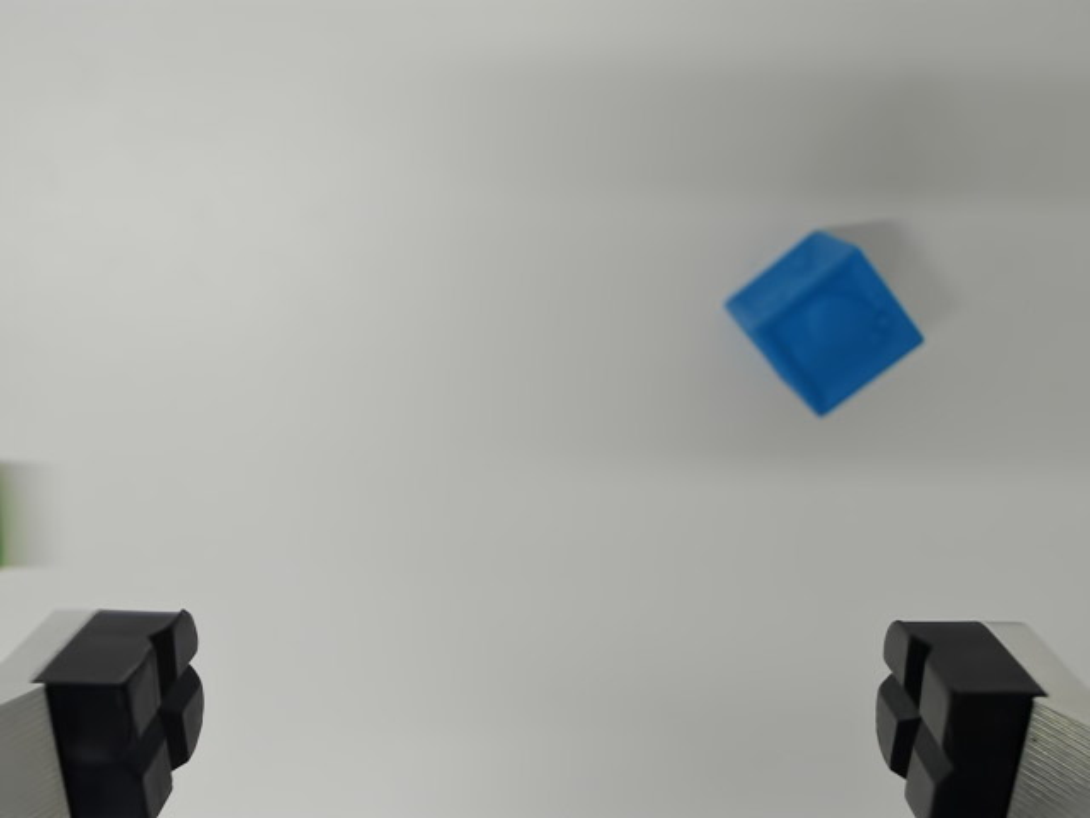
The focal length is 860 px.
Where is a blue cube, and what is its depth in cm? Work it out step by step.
Pixel: (826, 322)
Edge pixels: (779, 261), (872, 378)
Apparent size = √((872 - 779)² + (378 - 261)²) = 149 px
Physical size ≈ 6.9 cm
Distance = focal length × physical size / apparent size = 860 × 6.9 / 149 = 39.8 cm
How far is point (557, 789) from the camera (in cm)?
49.1
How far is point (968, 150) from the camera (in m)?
0.39
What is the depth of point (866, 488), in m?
0.44
